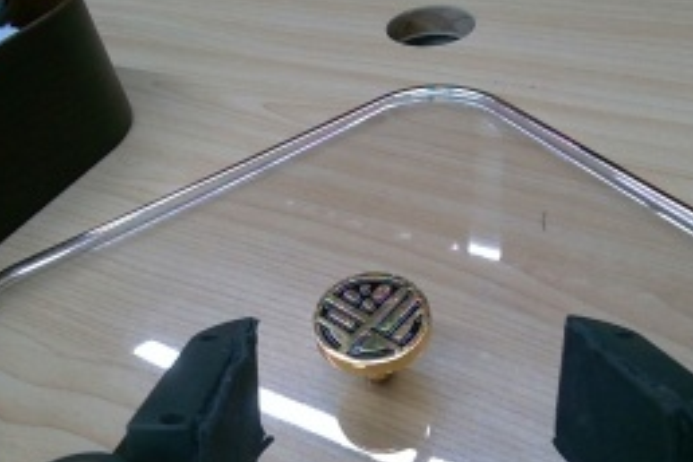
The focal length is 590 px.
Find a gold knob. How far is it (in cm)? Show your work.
Position in the image: (372, 318)
Edges: (320, 296), (424, 348)
Apparent span = sqrt((424 - 320)**2 + (348 - 296)**2) = 116 px
Physical span ~ 3.4 cm
Depth = focal length * physical span / apparent span = 590 * 3.4 / 116 = 17.3 cm
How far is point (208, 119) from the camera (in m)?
0.292
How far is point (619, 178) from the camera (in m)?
0.228
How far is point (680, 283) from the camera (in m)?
0.193
